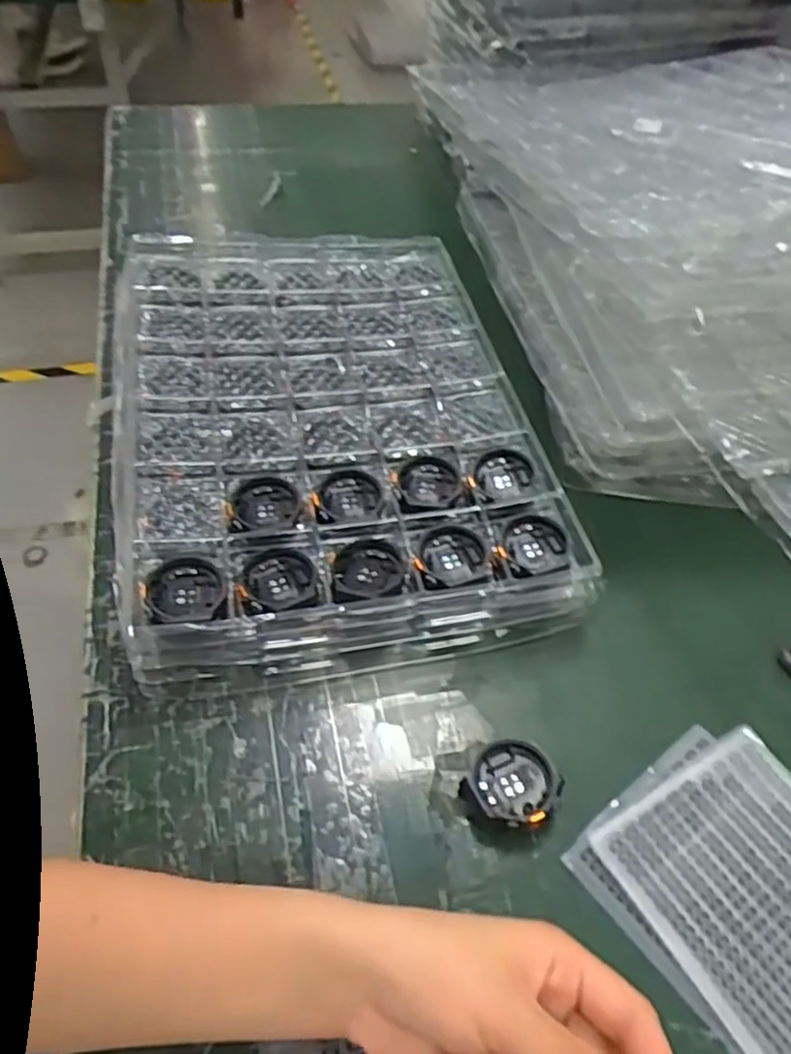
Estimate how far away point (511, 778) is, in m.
0.42
